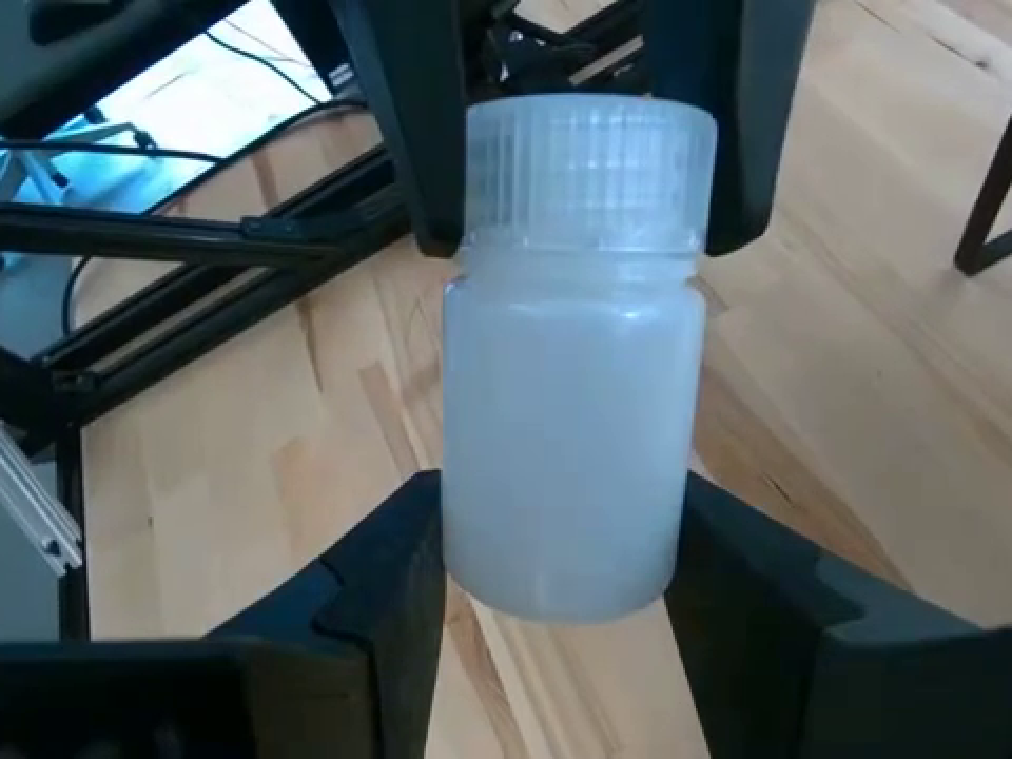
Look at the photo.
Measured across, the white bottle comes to 32 millimeters.
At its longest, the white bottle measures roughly 64 millimeters.
